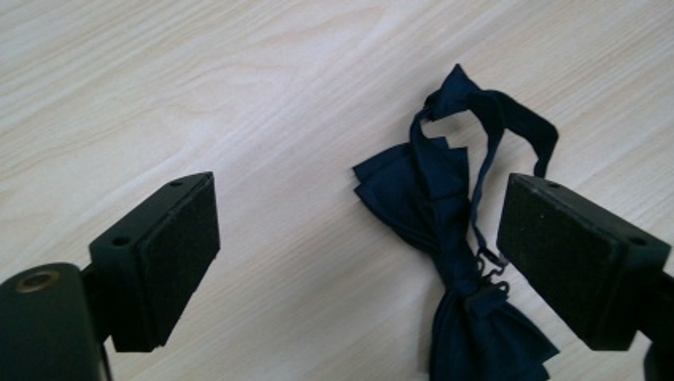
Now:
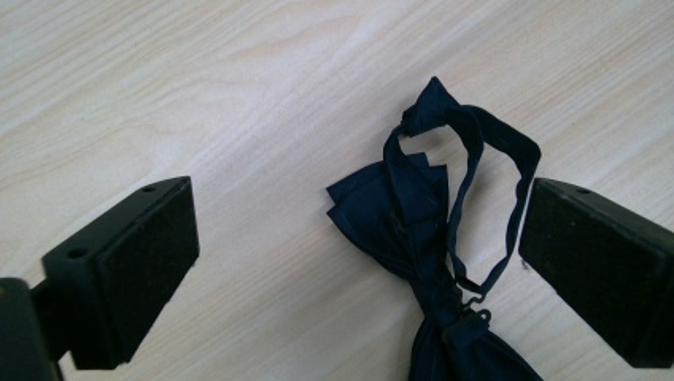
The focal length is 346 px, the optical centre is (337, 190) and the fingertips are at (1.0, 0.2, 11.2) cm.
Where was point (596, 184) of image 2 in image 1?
[605, 170]
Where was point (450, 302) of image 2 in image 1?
[472, 273]
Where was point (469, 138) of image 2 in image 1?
[490, 122]
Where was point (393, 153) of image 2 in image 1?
[418, 136]
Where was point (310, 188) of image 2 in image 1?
[337, 167]
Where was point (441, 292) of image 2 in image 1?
[463, 265]
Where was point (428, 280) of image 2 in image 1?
[451, 252]
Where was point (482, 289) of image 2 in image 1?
[502, 262]
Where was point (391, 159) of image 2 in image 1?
[417, 140]
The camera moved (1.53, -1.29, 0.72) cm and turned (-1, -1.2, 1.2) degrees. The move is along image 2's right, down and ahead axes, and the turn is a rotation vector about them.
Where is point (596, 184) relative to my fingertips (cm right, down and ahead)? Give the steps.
Match in image 1: (605, 170)
Lens distortion: small
With the camera's turn undone = (605, 170) rotated by (1, 1.2, -1.2) degrees = (617, 158)
Shift in y = 158 - 184 = -26 px
Pixels from centre = 158 - 190 = -32 px
Depth = (focal length * move down - pixels from centre * move ahead) / shift = (346 * (-1.29) - (-32) * 0.72) / (-26) = (-446.34 - (-23.04)) / (-26) = -423.3 / (-26) = 16.3 cm
Right of the camera ≈ 12.4 cm
Down from the camera ≈ -0.3 cm
From the fingertips = (right, down, depth) - fingertips = (12.4, -0.3, 16.3) - (1.0, 0.2, 11.2) = (11.4, -0.5, 5.1) cm
Between the fingers? no
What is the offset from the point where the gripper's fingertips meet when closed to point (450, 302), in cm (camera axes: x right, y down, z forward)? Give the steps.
Match in image 1: (472, 273)
Lens distortion: small
With the camera's turn undone = (472, 273) rotated by (1, 1.2, -1.2) degrees = (482, 264)
Shift in y = 264 - 302 = -38 px
Pixels from centre = 264 - 190 = 74 px
Depth = (focal length * move down - pixels from centre * move ahead) / shift = (346 * (-1.29) - 74 * 0.72) / (-38) = (-446.34 - 53.28) / (-38) = -499.62 / (-38) = 13.1 cm
Right of the camera = (x - centre x) * depth / focal length = (450 - 337) * 13.1 / 346 = 4.3 cm
Down from the camera = (y - centre y) * depth / focal length = (302 - 190) * 13.1 / 346 = 4.2 cm
From the fingertips = (right, down, depth) - fingertips = (4.3, 4.2, 13.1) - (1.0, 0.2, 11.2) = (3.3, 4.0, 1.9) cm
Between the fingers? no
